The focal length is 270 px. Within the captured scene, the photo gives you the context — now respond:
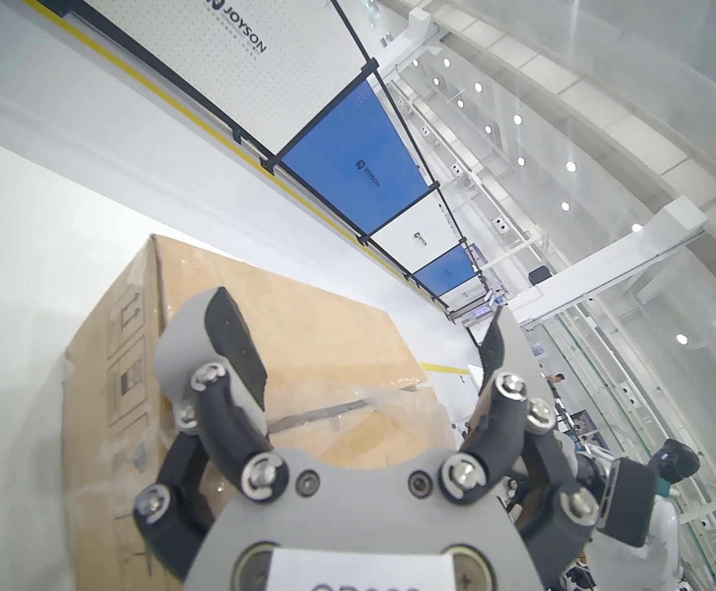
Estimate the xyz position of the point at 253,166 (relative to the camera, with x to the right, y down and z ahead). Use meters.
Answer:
(-0.891, -1.023, 2.081)

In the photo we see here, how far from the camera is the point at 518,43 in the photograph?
4.71 metres

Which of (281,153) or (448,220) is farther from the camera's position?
(448,220)

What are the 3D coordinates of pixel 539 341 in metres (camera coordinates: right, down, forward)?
(4.141, 1.112, 6.292)

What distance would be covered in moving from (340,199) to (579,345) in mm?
6470

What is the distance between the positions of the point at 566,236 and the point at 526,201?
1.19 m

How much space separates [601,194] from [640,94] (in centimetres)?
170.6

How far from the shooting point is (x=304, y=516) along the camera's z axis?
0.05 meters

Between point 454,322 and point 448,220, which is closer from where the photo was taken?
point 448,220

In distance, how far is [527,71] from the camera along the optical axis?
15.096ft

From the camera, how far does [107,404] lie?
0.14 meters

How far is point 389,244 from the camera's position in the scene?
3.60 m

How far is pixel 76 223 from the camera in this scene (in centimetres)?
26.2

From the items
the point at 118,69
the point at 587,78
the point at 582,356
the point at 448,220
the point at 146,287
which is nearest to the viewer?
the point at 146,287

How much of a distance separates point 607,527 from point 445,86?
853.9 cm

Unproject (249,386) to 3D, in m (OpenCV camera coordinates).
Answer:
(-0.039, 0.031, 0.089)

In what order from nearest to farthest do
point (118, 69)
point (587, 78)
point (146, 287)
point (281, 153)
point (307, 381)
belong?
point (146, 287)
point (307, 381)
point (118, 69)
point (281, 153)
point (587, 78)

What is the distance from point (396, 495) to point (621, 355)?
7.78 metres

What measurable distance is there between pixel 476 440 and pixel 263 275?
0.615ft

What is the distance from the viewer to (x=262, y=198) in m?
1.95

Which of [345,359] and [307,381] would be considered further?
[345,359]

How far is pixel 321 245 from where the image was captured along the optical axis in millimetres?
2375

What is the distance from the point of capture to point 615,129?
393.4cm
